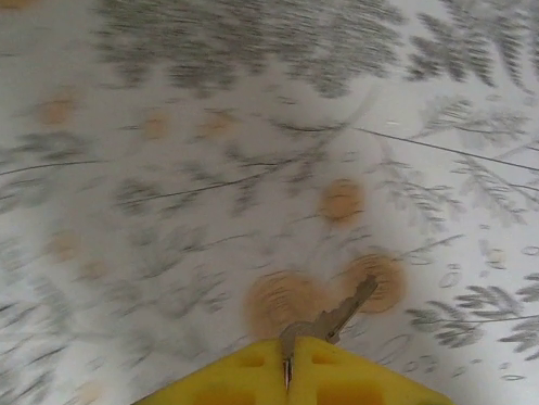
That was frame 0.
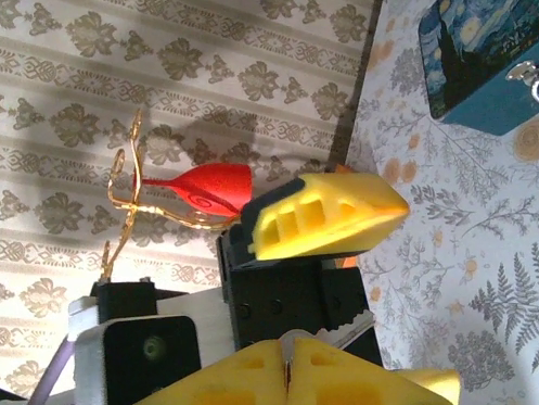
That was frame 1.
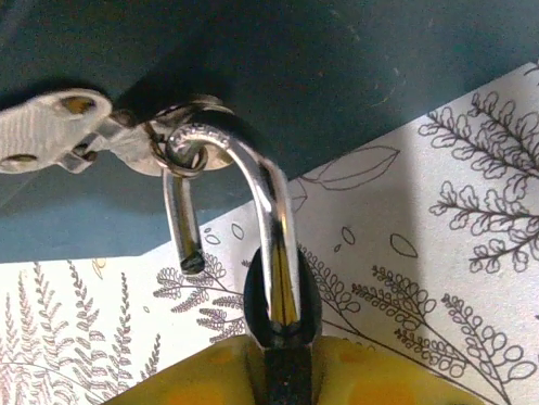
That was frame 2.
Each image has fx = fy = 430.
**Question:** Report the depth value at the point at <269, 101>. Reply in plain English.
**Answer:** Maybe 73 millimetres.

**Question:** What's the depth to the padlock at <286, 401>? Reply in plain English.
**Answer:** 72 millimetres or so.

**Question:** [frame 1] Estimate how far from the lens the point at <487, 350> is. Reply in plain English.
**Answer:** It's about 371 millimetres away.

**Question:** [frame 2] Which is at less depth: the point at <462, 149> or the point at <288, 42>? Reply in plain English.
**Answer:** The point at <288, 42>, I think.

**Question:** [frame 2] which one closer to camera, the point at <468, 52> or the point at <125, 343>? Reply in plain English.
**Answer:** That's the point at <468, 52>.

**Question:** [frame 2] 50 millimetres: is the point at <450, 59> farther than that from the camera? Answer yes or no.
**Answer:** yes

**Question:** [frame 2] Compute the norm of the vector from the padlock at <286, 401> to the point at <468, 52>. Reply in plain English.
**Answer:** ~67 millimetres

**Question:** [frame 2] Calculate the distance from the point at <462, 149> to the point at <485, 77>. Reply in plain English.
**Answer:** I get 14 millimetres.

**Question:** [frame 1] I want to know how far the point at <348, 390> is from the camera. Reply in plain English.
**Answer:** 71 millimetres or so.

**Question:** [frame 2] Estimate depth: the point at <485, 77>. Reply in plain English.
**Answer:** Maybe 79 millimetres.

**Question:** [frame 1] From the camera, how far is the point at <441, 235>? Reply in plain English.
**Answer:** The camera is 453 millimetres from the point at <441, 235>.

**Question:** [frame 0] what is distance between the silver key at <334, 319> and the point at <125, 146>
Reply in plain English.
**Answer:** Roughly 124 millimetres in a straight line.

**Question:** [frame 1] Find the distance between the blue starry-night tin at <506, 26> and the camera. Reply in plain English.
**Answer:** Depth: 315 millimetres.

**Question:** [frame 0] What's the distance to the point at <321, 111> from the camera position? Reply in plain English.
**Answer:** Maybe 194 millimetres.

